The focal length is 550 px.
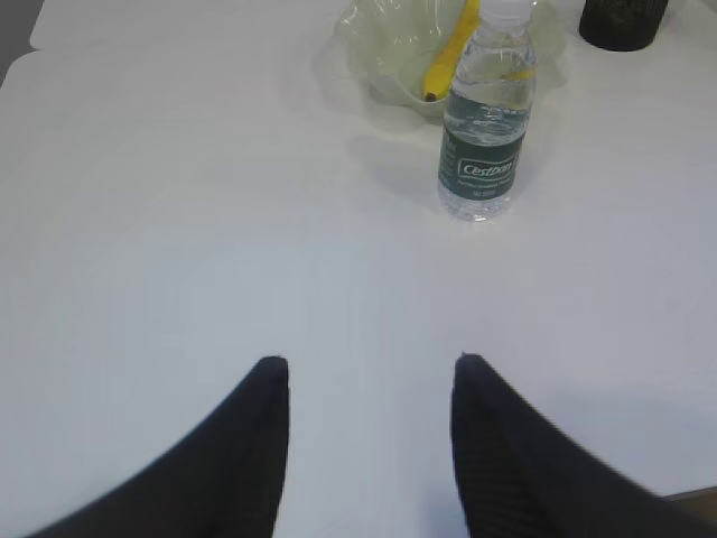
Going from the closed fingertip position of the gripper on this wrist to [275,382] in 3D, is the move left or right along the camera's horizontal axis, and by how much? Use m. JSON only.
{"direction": "left", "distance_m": 0.018}

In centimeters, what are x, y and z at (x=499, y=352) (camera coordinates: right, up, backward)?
(9.4, -6.8, -37.1)

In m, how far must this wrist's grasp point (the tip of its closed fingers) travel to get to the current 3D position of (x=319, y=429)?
0.241

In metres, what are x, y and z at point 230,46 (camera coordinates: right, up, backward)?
(-0.145, 0.229, -0.622)

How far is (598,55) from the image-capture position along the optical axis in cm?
58.1

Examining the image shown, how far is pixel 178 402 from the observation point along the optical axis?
1.187 feet

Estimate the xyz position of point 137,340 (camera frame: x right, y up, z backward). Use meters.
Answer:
(-0.157, -0.063, -0.393)

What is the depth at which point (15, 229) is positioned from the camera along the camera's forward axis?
0.465m

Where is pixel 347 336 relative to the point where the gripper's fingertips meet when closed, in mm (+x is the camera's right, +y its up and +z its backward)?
(-10, -28, -264)

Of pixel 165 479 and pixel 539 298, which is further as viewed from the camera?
pixel 539 298

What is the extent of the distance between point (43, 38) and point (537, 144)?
57.4cm

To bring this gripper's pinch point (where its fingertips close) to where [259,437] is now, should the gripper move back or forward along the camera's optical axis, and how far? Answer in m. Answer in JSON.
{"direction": "back", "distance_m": 0.029}

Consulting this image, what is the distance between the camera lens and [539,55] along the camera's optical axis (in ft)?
1.737

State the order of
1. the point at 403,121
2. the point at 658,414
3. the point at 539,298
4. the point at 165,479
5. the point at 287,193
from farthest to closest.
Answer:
the point at 403,121, the point at 287,193, the point at 539,298, the point at 658,414, the point at 165,479

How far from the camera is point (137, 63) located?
23.97 inches

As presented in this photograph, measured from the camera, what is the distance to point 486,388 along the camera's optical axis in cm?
10.0

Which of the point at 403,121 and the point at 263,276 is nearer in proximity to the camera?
the point at 263,276

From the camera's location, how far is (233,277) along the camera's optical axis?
1.386 feet

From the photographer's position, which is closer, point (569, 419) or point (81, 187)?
point (569, 419)

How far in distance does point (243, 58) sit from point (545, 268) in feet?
1.301

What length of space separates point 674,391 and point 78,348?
1.305 ft

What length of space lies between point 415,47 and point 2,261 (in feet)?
1.447

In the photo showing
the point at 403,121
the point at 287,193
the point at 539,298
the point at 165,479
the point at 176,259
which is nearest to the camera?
the point at 165,479

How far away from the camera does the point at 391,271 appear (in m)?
0.417

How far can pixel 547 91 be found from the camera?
548mm

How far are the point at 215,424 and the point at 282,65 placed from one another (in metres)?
0.557

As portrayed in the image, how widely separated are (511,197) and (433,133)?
10.3 cm
